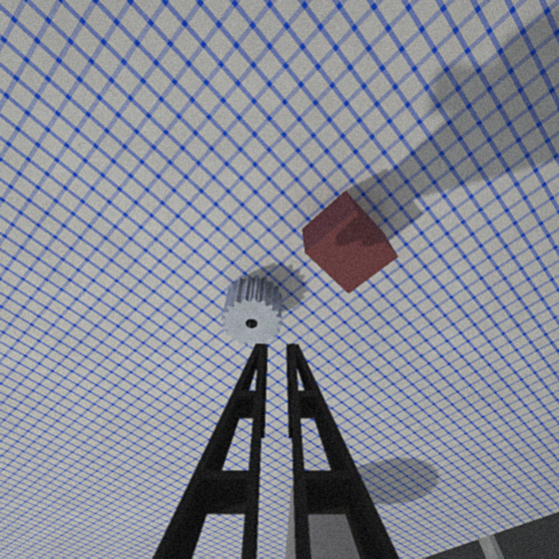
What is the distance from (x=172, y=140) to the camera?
164mm

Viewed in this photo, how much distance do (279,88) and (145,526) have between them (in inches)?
16.56

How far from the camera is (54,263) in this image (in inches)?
7.83

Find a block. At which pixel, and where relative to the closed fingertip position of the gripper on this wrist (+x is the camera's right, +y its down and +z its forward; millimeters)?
(346, 244), offset (32, -41, 34)

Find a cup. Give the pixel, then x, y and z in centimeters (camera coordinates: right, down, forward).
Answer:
[323,536], at (3.4, 19.6, 26.7)

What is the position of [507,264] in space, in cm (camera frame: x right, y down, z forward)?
(12.9, -0.9, 19.8)

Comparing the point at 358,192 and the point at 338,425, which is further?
the point at 338,425

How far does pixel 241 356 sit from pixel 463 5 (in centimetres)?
21.2

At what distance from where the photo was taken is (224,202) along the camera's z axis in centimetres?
18.0

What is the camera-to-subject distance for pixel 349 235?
6.24 inches

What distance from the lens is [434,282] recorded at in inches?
8.05

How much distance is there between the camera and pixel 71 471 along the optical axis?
30.9cm

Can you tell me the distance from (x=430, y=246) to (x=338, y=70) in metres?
0.101

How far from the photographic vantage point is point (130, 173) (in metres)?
0.172

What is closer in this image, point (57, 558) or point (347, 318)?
point (347, 318)

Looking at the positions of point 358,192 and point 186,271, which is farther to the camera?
point 186,271

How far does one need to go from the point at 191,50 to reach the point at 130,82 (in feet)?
0.099

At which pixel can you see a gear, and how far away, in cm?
(256, 305), 18.5 cm

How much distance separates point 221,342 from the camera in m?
0.230

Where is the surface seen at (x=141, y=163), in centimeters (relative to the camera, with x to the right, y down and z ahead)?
(-6.7, -5.6, 17.0)
